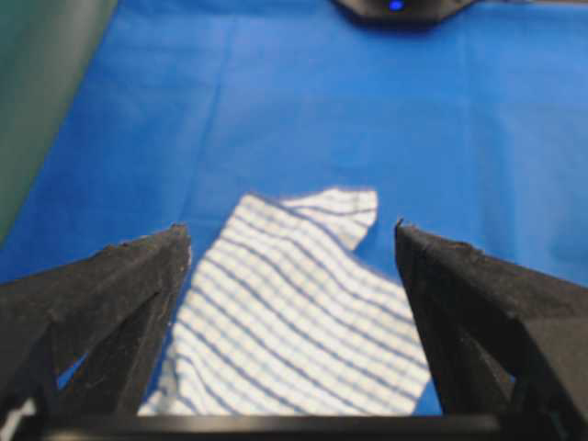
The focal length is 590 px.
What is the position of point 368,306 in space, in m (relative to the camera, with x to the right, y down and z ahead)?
(0.071, 0.076, 0.491)

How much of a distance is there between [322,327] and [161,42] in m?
0.42

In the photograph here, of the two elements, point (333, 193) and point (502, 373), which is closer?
point (502, 373)

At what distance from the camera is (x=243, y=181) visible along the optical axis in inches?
22.89

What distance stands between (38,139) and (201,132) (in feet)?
0.54

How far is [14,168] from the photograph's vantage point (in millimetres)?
559

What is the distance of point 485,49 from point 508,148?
5.96 inches

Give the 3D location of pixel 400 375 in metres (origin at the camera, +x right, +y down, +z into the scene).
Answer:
(0.090, 0.124, 0.453)

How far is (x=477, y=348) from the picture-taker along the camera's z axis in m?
0.13

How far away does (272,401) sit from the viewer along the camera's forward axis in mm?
450

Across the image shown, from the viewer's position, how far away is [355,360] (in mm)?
463

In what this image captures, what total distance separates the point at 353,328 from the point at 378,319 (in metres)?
0.02

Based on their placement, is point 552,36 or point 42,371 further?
point 552,36

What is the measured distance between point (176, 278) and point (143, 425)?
7.3 centimetres

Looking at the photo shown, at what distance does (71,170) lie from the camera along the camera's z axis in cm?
59.8

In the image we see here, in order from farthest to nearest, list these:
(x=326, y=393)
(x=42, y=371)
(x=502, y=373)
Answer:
1. (x=326, y=393)
2. (x=502, y=373)
3. (x=42, y=371)

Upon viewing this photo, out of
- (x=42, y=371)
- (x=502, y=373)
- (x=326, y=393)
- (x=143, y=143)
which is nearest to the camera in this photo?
(x=42, y=371)

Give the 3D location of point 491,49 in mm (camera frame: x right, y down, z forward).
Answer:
(241, -193, 674)

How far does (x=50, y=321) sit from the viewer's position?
0.09 meters

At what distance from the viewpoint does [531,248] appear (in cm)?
51.4

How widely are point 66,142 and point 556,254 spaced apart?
1.626 feet

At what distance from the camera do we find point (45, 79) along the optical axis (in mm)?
599

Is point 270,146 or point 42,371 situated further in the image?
point 270,146
